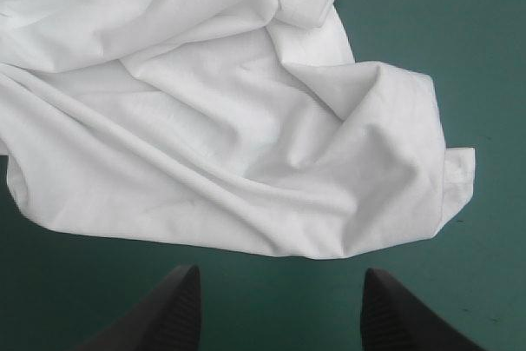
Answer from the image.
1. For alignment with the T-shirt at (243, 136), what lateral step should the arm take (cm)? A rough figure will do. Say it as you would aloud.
Left two centimetres
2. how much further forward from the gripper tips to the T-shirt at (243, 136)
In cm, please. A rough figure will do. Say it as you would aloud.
Sixteen centimetres
